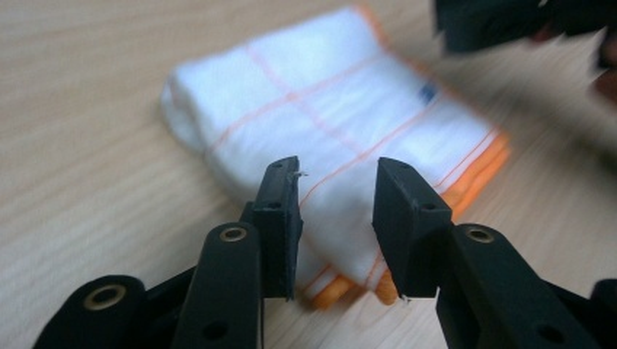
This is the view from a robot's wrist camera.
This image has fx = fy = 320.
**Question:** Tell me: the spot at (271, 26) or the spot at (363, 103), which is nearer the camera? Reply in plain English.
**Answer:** The spot at (363, 103) is closer to the camera.

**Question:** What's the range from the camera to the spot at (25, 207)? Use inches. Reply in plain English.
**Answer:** 4.7 inches or so.

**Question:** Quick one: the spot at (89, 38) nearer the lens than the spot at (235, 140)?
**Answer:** no

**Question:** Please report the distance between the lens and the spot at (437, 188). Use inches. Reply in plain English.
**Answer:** Roughly 5.7 inches from the viewpoint.

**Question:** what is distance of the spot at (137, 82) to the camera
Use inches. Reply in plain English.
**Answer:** Around 6.3 inches.

